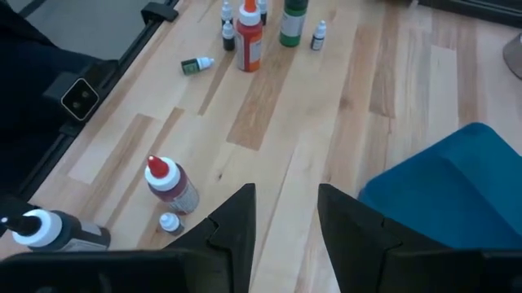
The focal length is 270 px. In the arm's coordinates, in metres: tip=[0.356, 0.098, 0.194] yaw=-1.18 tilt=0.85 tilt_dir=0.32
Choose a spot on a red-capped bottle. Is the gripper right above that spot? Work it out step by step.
Red-capped bottle: at (171, 186)
Spot straight below the gripper: (257, 253)
Offset right in the image ≈ -0.082 m
Offset up in the image ≈ 0.046 m
Image right, in the arm's axes = (cos(yaw), sin(yaw)) = (cos(-1.18), sin(-1.18)) = (0.381, -0.925)
Image up, in the arm's axes = (-sin(yaw), cos(yaw)) = (0.925, 0.381)
Move = offset right × image right + offset up × image up = -0.082 × (0.381, -0.925) + 0.046 × (0.925, 0.381) = (0.011, 0.093) m
Target = tip + move = (0.356, 0.098) + (0.011, 0.093) = (0.367, 0.191) m
Length of the move = √(0.011² + 0.093²) = 0.094 m
Lined up (within 0.02 m)? 0.094 ≥ 0.02, so no
